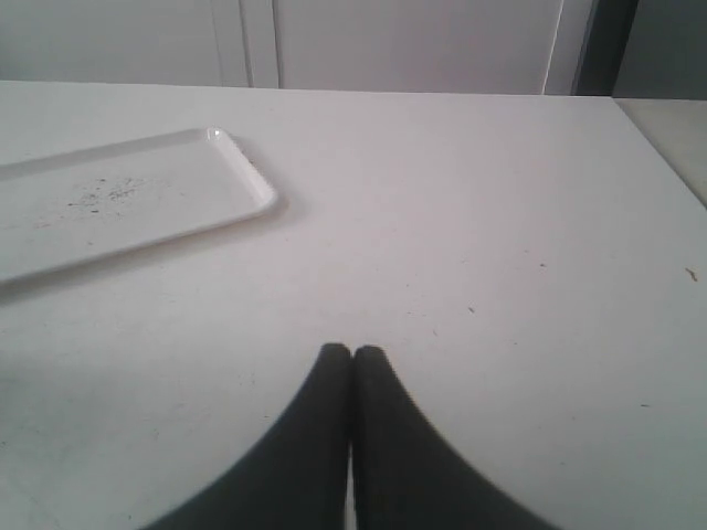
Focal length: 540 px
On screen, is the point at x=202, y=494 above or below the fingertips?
below
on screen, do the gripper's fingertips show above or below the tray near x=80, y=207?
below
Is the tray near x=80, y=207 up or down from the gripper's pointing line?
down
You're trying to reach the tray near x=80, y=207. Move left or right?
left
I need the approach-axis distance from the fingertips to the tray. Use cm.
36
